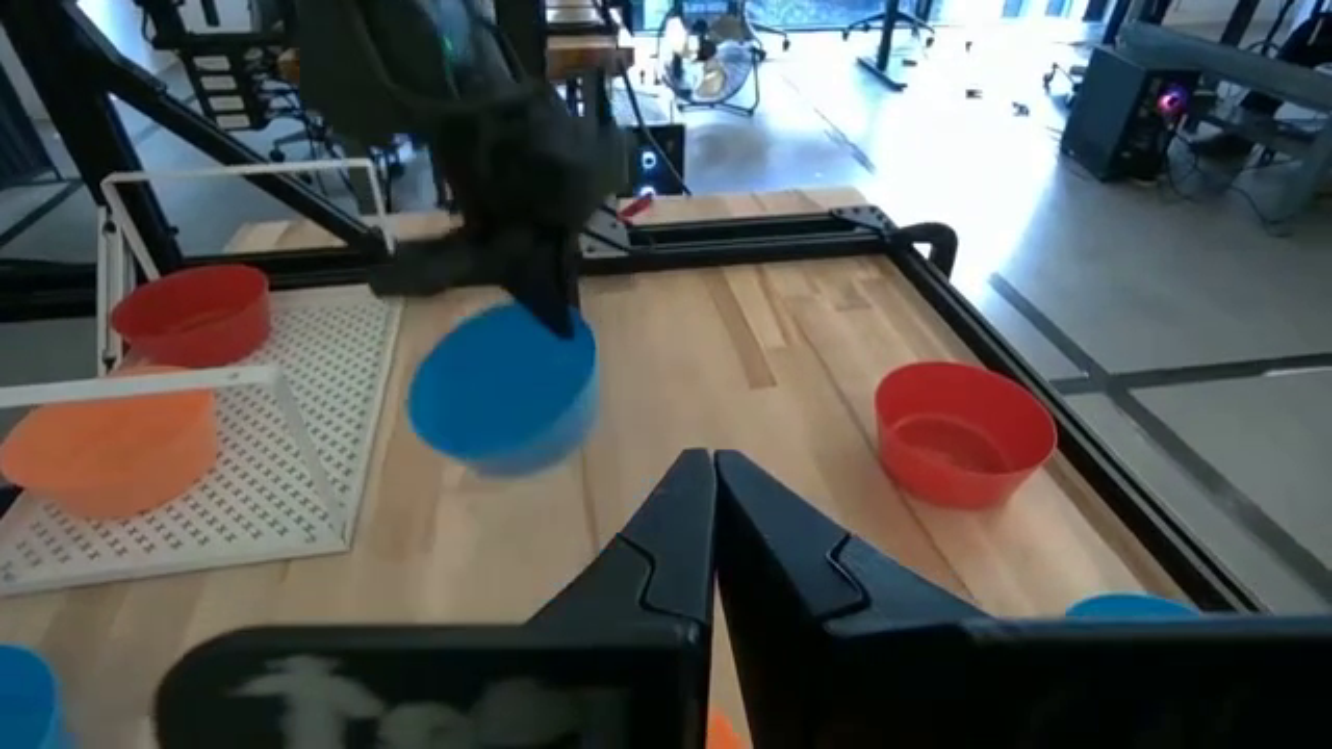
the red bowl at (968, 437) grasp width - 0.116 m
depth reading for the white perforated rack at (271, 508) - 0.450 m
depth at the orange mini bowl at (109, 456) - 0.454 m
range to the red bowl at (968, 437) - 0.508 m
